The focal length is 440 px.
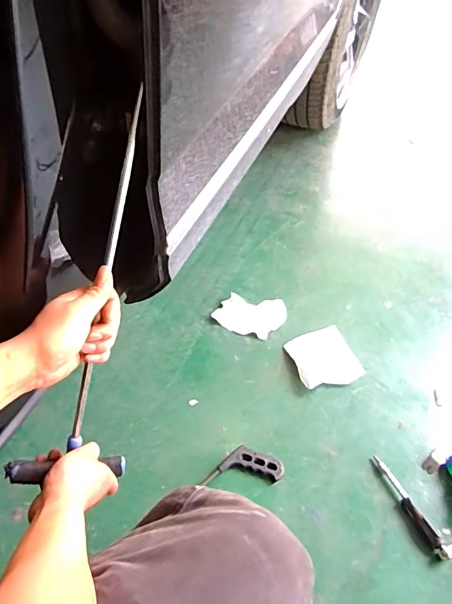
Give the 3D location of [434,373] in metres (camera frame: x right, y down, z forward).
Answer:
(0.465, 0.159, 1.011)

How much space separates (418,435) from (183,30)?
0.852 meters

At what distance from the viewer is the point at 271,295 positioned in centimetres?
112.8

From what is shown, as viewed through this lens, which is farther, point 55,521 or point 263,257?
point 263,257

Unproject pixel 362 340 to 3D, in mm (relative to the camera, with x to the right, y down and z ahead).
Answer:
(316, 89, 1046)

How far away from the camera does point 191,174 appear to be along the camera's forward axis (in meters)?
0.555

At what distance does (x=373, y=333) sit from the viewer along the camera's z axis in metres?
1.062

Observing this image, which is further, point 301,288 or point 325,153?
point 325,153

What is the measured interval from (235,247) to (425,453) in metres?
0.671

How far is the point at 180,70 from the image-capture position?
42.8 cm

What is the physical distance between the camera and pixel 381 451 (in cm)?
89.5

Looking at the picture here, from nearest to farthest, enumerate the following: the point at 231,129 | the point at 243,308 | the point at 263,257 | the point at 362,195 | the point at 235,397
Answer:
1. the point at 231,129
2. the point at 235,397
3. the point at 243,308
4. the point at 263,257
5. the point at 362,195

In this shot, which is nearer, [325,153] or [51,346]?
[51,346]

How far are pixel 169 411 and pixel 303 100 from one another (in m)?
1.054

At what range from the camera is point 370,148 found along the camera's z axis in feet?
5.390

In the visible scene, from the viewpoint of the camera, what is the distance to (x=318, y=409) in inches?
36.95

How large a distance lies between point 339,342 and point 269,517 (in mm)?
623

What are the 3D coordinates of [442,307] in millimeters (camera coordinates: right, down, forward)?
(546, 13, 1147)

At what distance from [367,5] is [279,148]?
0.584 metres

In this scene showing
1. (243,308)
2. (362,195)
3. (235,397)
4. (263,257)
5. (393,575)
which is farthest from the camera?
(362,195)

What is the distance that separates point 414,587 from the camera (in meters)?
0.746

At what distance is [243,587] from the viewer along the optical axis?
0.396 m

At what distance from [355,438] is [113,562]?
611 mm
